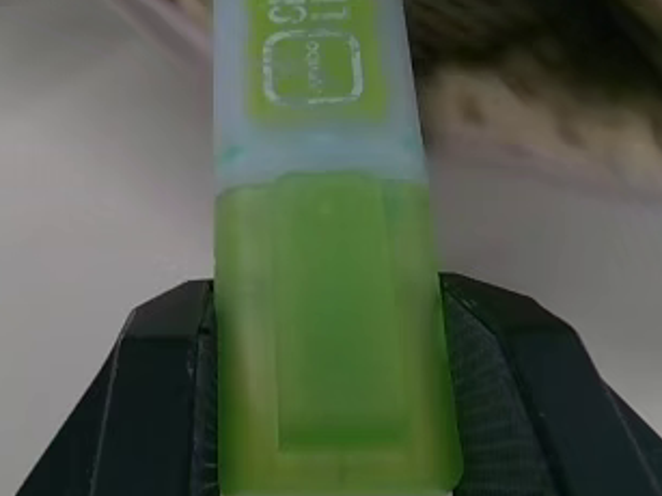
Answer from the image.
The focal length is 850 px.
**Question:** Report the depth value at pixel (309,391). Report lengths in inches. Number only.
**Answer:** 3.2

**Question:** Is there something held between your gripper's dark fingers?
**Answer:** Yes, you're holding an object between them.

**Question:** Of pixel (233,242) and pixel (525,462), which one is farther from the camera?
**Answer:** pixel (233,242)

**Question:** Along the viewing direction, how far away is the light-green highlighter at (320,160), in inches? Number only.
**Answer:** 3.6

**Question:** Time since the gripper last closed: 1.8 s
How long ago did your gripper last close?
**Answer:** 1.8 seconds ago.

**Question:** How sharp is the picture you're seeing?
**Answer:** Rather soft and blurry.

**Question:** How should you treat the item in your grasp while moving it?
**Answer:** Grip it firmly, but don't crush it.

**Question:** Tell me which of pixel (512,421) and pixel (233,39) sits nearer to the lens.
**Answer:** pixel (512,421)

